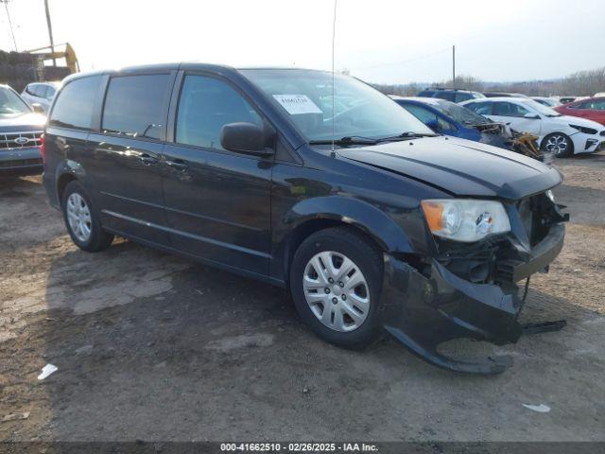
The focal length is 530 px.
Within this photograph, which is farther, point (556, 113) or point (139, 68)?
point (556, 113)

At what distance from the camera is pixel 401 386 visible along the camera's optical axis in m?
3.01

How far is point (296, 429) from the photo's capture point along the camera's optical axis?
8.64ft

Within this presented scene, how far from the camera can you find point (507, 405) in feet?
9.29

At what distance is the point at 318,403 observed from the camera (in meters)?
2.85

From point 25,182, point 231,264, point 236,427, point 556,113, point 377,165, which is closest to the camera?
point 236,427

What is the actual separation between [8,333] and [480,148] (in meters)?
3.64

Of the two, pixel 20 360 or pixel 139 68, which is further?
pixel 139 68

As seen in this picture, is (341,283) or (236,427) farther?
(341,283)

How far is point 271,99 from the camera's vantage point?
369cm

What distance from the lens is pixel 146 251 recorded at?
558 centimetres

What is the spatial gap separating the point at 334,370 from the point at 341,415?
44 centimetres

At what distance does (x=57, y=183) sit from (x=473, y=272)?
14.9ft

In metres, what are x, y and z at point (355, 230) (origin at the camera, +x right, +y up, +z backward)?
(0.32, -0.02, -3.24)

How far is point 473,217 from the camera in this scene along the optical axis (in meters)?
2.95

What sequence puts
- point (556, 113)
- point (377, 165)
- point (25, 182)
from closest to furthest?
point (377, 165) → point (25, 182) → point (556, 113)

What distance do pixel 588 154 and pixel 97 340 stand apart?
44.8 feet

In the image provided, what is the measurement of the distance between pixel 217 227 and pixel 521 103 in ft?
38.6

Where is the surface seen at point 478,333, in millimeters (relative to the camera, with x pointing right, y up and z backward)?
(961, -579, -2902)

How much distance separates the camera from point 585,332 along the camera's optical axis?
3605mm

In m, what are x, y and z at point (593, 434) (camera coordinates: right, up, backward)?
(1.42, -1.01, -2.59)

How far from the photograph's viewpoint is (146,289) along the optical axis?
4.52 meters

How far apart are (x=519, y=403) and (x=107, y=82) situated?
4.35m
